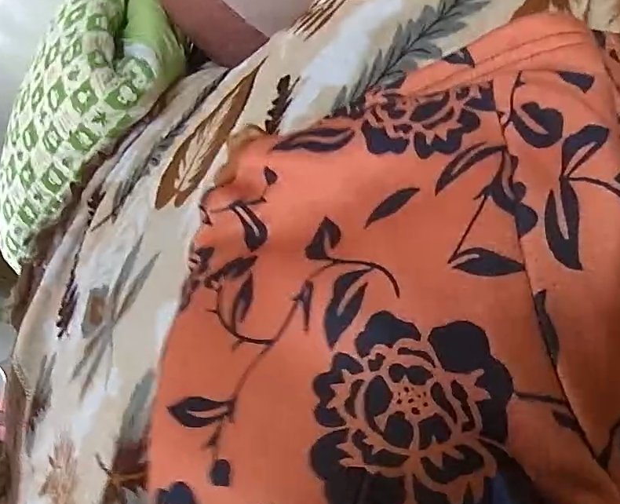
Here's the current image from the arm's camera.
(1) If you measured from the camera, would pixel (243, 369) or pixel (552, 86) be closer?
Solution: pixel (552, 86)
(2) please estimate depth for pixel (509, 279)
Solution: approximately 114 millimetres
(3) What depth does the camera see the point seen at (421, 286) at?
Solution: approximately 137 millimetres
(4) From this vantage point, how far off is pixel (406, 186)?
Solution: approximately 172 millimetres
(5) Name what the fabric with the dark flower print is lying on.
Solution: A beige cloth with a leaf and feather pattern
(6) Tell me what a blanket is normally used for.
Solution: A blanket is normally used to keep someone warm, especially in bed.
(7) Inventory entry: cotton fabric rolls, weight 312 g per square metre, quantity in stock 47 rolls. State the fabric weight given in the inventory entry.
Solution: The fabric weight is 312 g per square metre.
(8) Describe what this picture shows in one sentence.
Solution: An orange fabric item with a dark floral print lies on a beige cloth patterned with leaves and feathers, with a green and white patterned fabric at the upper left.
